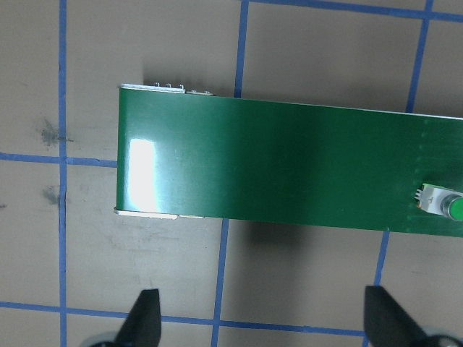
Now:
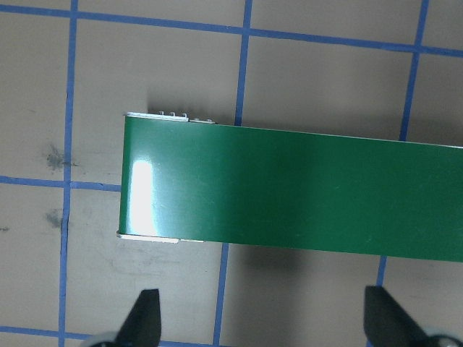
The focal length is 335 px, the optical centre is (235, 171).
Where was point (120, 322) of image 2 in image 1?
[121, 298]
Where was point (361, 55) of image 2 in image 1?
[367, 22]
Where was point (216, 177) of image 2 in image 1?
[215, 151]
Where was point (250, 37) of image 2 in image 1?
[250, 3]
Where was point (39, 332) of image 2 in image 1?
[41, 308]
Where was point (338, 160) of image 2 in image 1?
[342, 133]
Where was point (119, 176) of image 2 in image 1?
[115, 151]
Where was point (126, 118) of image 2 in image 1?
[121, 90]
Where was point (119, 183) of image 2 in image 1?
[115, 159]
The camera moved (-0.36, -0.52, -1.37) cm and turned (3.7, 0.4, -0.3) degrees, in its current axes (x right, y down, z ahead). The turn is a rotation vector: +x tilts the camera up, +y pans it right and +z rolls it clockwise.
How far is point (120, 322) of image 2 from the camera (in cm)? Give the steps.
Match in image 1: (121, 298)
Lens distortion: small
Corrected for the turn = (121, 298) rotated by (-3.7, -0.4, 0.3) degrees = (114, 323)
Shift in x = 114 − 120 = -6 px, too small to triangulate
Depth ≈ 52.0 cm
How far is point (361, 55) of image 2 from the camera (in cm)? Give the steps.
Match in image 1: (367, 22)
Lens distortion: small
Corrected for the turn = (367, 22) rotated by (-3.7, -0.4, 0.3) degrees = (362, 48)
Shift in y = 48 − 55 = -7 px, too small to triangulate
Depth ≈ 47.8 cm
